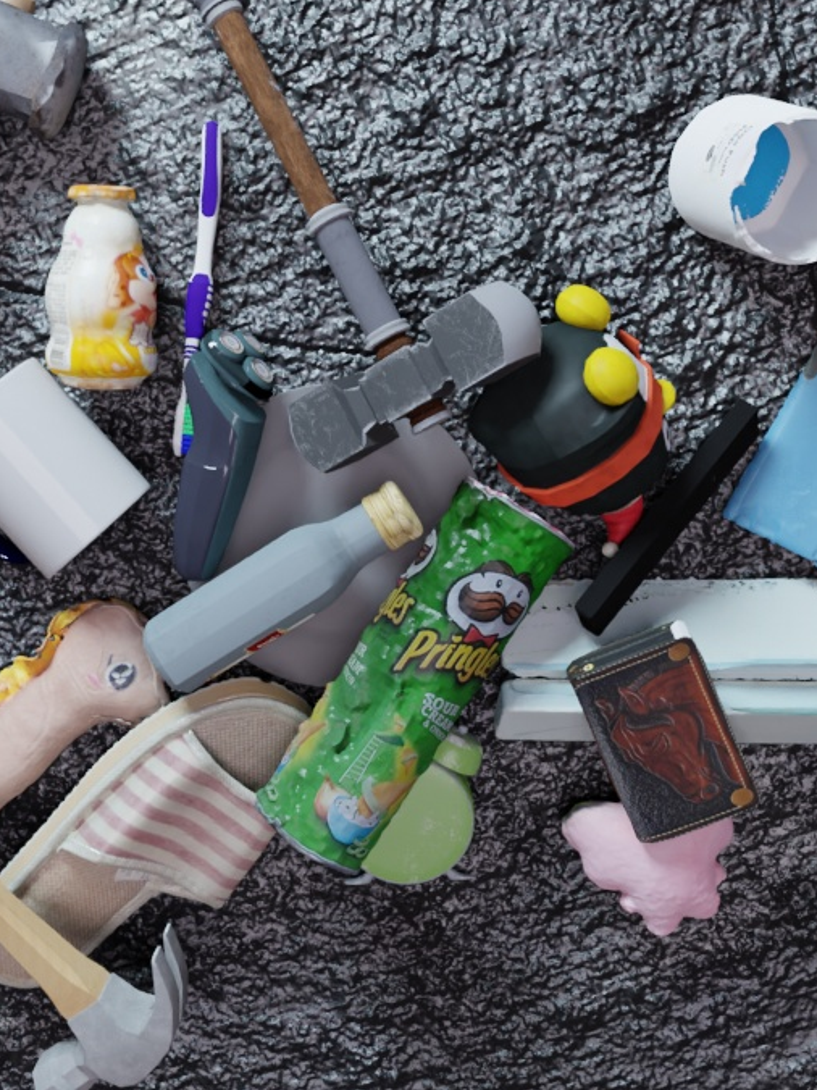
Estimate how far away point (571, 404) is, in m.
0.76
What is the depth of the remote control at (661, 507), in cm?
82.0
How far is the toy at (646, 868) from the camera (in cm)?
87.2
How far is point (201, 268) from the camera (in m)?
0.83
